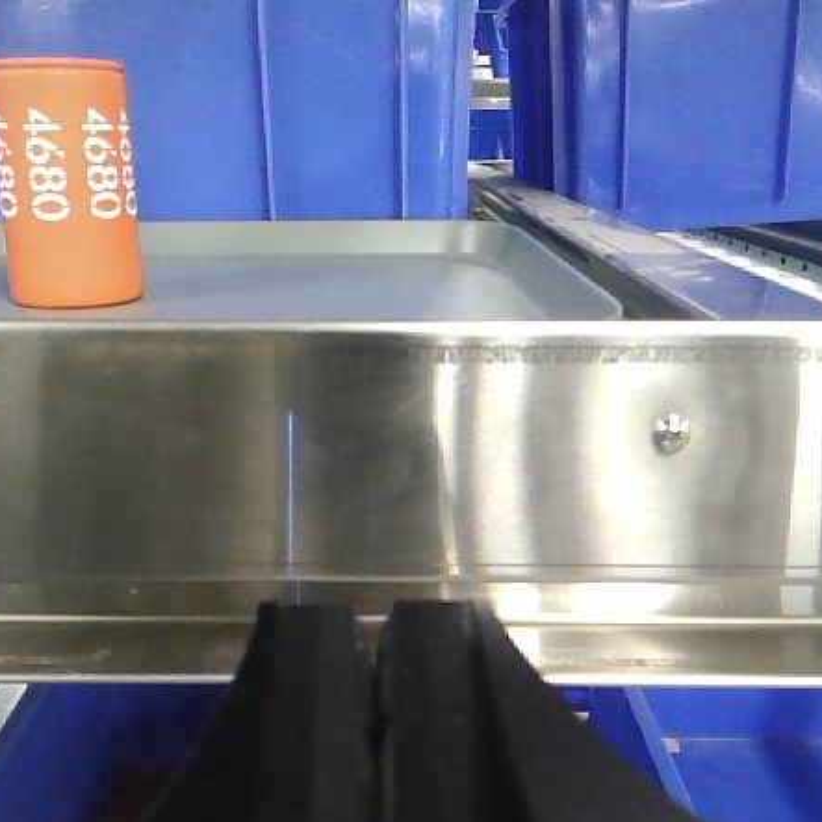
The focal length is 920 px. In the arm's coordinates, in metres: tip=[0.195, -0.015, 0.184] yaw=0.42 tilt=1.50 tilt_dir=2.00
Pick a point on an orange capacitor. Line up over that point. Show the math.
Orange capacitor: at (64, 180)
Spot straight below the gripper: (364, 643)
Offset right in the image ≈ -0.095 m
Offset up in the image ≈ 0.209 m
Image right, in the arm's axes = (cos(yaw), sin(yaw)) = (cos(0.42), sin(0.42)) = (0.913, 0.408)
Image up, in the arm's axes = (-sin(yaw), cos(yaw)) = (-0.408, 0.913)
Move = offset right × image right + offset up × image up = -0.095 × (0.913, 0.408) + 0.209 × (-0.408, 0.913) = (-0.172, 0.152) m
Target = tip + move = (0.195, -0.015) + (-0.172, 0.152) = (0.023, 0.137) m
Distance to move = √((-0.172)² + 0.152²) = 0.230 m
Already lined up (within 0.02 m)? 0.230 ≥ 0.02, so no
